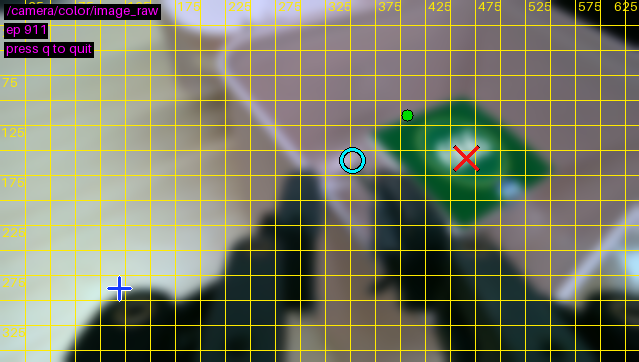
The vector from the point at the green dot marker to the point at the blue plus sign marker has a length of 25 cm.
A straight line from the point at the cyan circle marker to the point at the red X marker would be 11 cm long.
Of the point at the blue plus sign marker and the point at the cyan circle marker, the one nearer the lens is the point at the blue plus sign marker.
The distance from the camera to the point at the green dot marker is 29 cm.
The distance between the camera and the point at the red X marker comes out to 19 cm.
